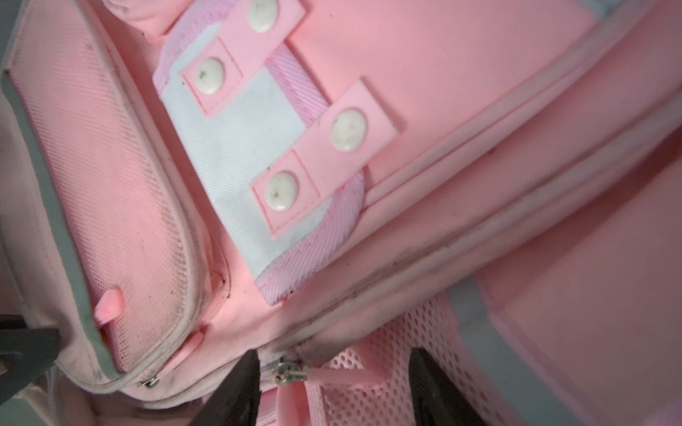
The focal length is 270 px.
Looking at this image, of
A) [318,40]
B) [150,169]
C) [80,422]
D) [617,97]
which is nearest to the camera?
[617,97]

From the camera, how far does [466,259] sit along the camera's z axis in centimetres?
8.4

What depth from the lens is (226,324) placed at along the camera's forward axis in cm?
12.2

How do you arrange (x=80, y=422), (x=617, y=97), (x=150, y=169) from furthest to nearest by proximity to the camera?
(x=80, y=422)
(x=150, y=169)
(x=617, y=97)

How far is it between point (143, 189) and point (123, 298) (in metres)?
0.056

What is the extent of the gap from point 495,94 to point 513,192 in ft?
0.086

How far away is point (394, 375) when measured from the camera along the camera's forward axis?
0.099 meters

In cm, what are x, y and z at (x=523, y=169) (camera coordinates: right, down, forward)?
(5.2, -1.2, 7.6)

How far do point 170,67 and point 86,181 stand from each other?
8.1cm

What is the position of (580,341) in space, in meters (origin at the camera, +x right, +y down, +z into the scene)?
(0.061, 0.030, 0.068)

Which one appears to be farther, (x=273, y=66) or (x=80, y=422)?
(x=80, y=422)

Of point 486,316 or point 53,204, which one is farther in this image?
point 53,204

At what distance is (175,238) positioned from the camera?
11.1cm

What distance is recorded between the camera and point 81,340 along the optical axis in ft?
0.468

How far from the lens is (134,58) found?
0.436 feet

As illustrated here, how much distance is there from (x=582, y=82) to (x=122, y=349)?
0.690 ft

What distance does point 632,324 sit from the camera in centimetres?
6.4

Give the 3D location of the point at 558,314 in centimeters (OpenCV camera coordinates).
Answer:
(5.8, 2.5, 7.1)

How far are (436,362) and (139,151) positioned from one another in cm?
14.3

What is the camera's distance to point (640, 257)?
6.5 cm

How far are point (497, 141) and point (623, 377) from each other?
61 millimetres

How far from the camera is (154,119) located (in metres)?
0.126

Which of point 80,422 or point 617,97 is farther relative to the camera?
point 80,422
